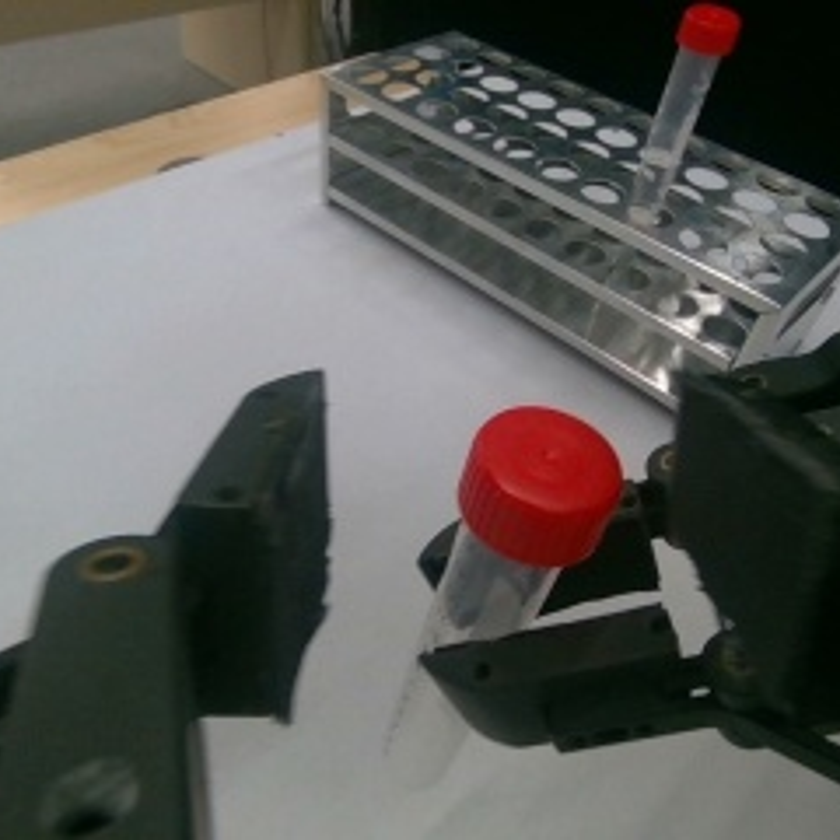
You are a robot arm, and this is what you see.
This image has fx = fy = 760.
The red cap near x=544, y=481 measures 0.021 m across.
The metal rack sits 0.329 m from the camera.
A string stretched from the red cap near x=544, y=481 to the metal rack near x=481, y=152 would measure 0.255 m.
